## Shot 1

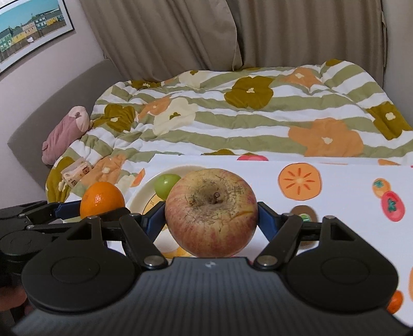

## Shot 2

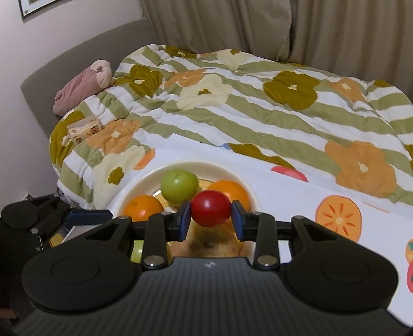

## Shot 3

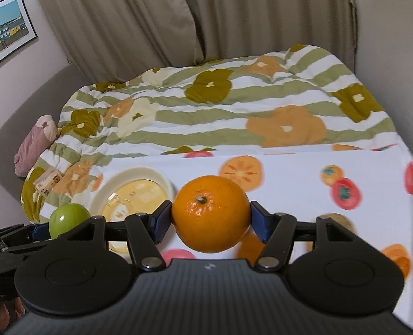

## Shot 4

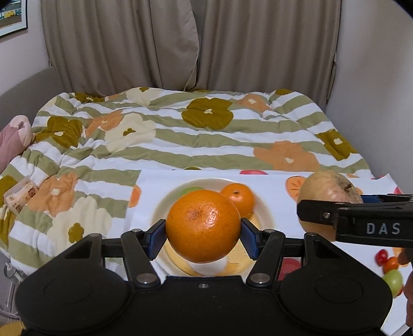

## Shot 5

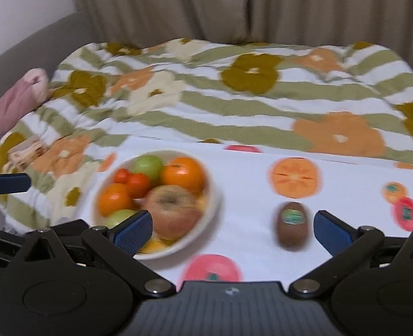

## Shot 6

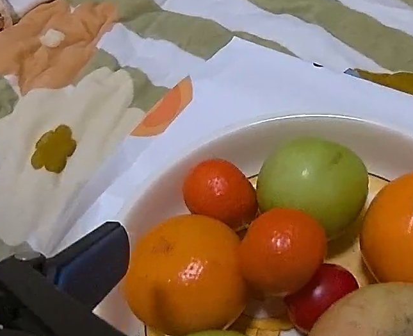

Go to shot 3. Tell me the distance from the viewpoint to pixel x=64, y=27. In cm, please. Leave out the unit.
98.4
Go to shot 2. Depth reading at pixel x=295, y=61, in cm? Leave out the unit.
98.0
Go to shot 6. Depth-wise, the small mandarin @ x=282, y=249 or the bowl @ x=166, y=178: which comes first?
small mandarin
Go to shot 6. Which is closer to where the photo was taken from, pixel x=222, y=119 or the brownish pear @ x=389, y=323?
brownish pear @ x=389, y=323
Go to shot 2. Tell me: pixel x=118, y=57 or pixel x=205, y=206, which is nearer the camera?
pixel x=205, y=206
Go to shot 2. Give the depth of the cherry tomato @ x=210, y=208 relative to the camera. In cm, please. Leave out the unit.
13.2
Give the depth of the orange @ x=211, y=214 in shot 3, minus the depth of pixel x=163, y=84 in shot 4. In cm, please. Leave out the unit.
-104.9
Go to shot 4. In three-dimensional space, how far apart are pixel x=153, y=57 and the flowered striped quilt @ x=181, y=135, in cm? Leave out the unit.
67.4
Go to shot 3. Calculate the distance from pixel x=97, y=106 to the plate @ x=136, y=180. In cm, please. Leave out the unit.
99.6
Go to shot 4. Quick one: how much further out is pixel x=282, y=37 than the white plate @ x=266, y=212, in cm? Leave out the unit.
66.1
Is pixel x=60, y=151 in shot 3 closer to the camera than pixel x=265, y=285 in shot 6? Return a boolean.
false
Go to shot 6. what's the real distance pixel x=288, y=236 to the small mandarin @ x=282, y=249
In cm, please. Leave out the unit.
0.6
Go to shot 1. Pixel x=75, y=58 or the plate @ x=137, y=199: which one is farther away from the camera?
pixel x=75, y=58
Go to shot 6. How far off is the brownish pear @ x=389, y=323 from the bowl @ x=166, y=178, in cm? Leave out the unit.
14.0
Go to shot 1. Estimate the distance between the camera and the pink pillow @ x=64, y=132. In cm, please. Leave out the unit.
87.2
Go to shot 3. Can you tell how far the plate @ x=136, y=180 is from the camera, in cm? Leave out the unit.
41.1
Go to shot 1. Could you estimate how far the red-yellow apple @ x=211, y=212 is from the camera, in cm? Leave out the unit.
11.0
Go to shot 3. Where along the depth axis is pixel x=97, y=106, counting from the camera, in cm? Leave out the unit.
111.6
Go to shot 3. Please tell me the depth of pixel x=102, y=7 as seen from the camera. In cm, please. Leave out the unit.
89.7
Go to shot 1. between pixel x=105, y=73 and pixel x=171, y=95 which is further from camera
pixel x=105, y=73
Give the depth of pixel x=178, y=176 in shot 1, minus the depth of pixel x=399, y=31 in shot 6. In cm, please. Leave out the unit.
-25.5
